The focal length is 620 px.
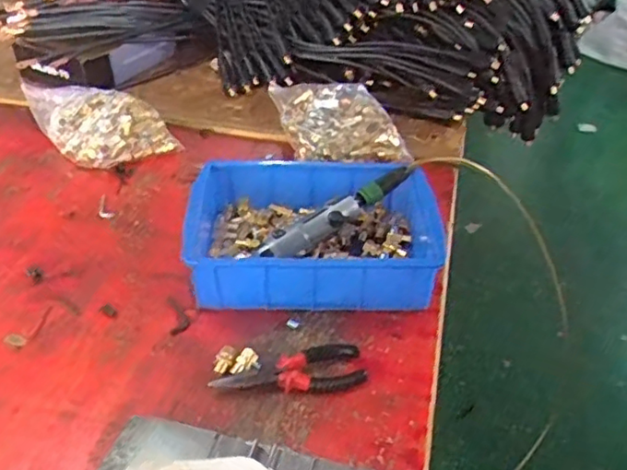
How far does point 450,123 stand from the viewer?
3.583 feet

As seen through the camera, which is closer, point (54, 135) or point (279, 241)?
point (279, 241)

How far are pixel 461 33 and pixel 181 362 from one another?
83.2 centimetres

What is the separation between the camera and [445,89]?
1.099 m

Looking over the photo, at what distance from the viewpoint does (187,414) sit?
62.5 cm

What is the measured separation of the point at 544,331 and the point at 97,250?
1389mm

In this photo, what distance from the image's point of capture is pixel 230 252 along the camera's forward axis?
795 millimetres

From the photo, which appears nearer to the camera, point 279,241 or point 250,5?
point 279,241

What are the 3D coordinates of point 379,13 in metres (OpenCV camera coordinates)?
(0.124, -0.418, 1.164)

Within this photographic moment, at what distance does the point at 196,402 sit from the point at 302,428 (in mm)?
113

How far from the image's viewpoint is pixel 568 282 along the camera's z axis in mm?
1788

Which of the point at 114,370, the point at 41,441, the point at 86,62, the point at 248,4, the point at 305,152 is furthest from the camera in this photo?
the point at 248,4

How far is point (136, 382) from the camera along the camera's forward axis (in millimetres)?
642

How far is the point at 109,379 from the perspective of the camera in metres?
0.643

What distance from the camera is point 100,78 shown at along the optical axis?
1102mm

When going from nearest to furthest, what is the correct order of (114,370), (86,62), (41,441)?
(41,441), (114,370), (86,62)

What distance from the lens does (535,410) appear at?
5.076 ft

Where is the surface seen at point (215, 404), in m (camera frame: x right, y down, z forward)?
(-0.100, 0.172, 0.627)

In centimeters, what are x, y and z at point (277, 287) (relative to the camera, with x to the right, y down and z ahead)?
(-4.2, 6.1, 70.6)

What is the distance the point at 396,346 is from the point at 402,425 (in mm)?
98

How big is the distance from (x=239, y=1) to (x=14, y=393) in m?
0.860

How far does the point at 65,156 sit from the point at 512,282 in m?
1.434
